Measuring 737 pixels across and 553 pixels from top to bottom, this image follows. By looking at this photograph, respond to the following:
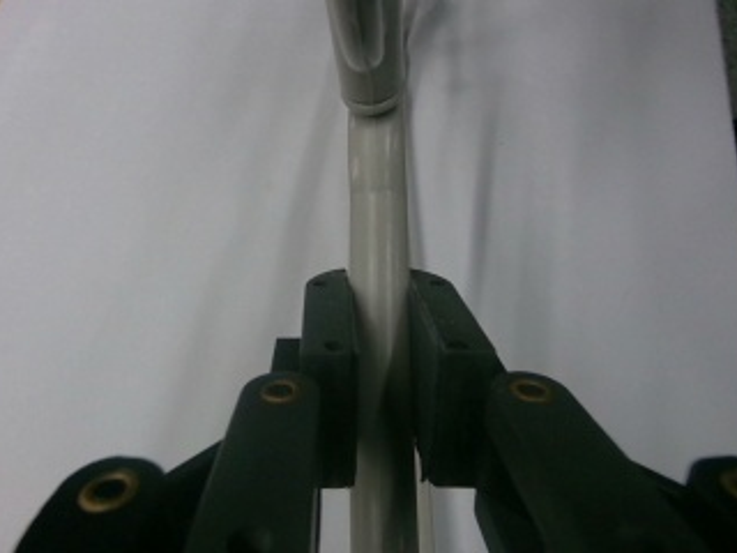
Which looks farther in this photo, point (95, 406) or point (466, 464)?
point (95, 406)

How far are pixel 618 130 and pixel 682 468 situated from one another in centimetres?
13.6

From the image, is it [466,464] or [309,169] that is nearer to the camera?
[466,464]

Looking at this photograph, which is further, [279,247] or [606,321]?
[279,247]

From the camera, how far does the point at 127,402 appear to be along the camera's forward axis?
0.717ft

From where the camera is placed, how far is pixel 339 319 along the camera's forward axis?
89mm

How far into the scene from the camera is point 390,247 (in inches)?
4.52

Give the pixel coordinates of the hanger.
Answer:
(376, 252)

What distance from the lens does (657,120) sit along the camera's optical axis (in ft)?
0.713

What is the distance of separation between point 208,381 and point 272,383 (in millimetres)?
155

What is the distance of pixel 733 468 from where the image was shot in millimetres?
62

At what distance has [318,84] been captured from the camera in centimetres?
27.4

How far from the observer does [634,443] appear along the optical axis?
0.171 metres

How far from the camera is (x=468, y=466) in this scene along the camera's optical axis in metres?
0.081

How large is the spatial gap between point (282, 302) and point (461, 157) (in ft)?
0.346

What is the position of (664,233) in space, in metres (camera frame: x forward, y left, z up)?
(0.197, -0.112, 0.016)

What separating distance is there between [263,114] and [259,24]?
0.249 feet

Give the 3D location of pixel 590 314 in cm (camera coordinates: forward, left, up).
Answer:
(19.1, -8.2, -1.4)
